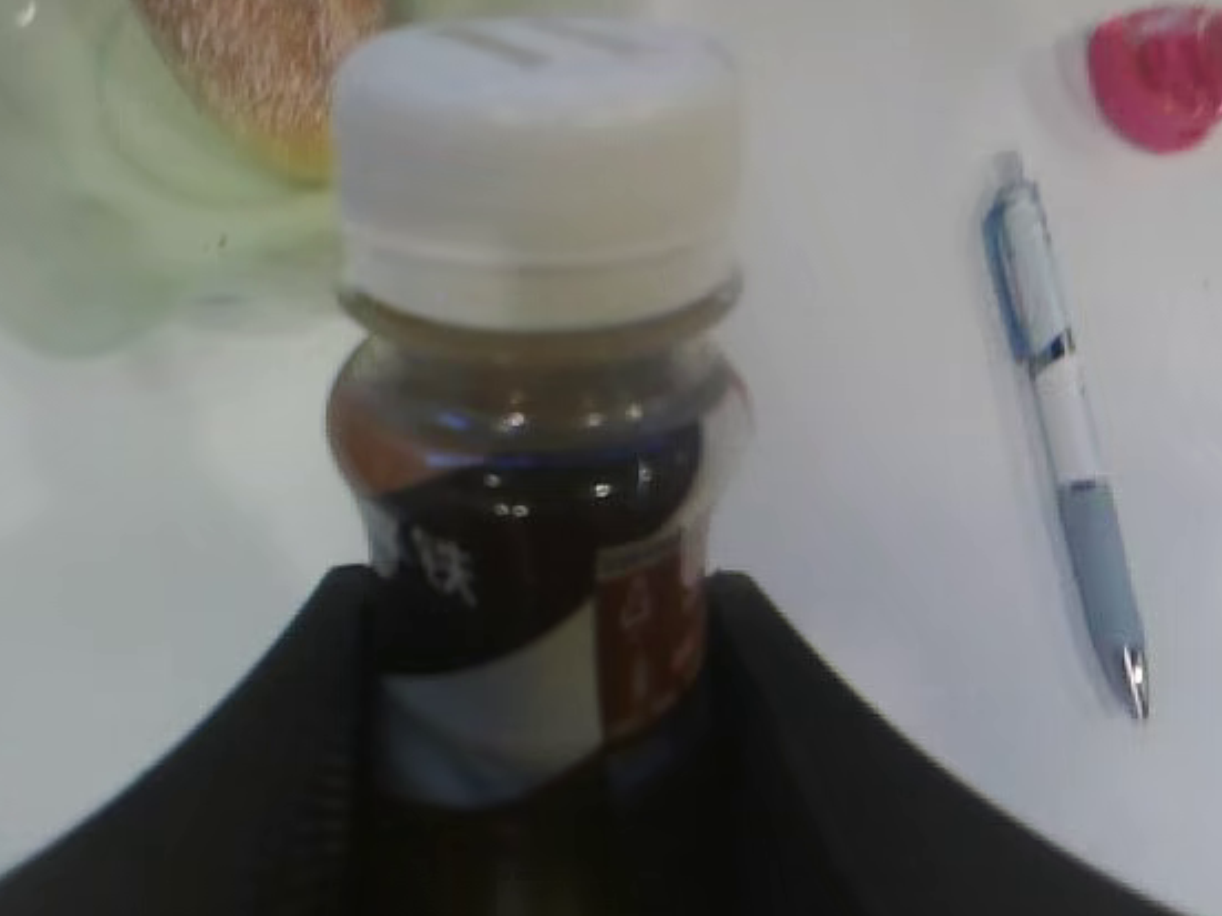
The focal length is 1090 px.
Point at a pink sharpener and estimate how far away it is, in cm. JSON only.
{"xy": [1163, 56], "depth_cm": 30.5}
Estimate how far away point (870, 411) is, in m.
0.293
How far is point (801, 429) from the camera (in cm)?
29.2
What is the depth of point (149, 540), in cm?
28.5
